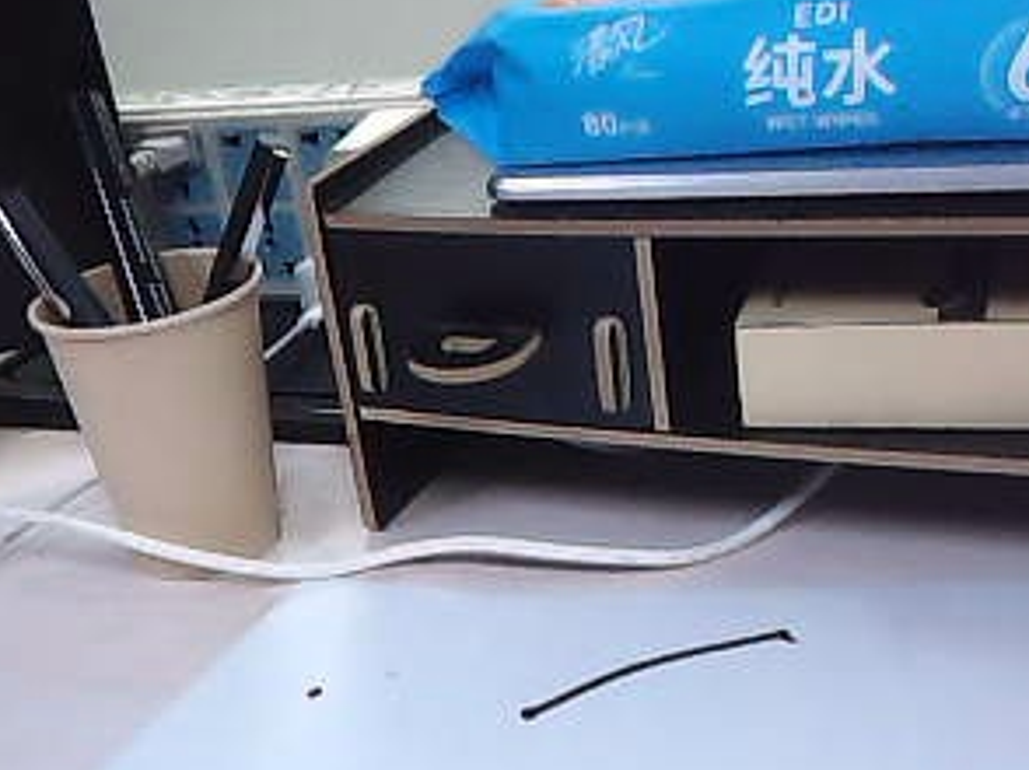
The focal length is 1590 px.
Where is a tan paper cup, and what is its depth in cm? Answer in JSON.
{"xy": [166, 393], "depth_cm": 49.4}
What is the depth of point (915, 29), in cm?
39.4
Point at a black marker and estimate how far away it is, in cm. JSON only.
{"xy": [267, 162], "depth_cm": 49.8}
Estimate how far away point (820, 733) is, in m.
0.40
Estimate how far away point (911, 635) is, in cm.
43.0
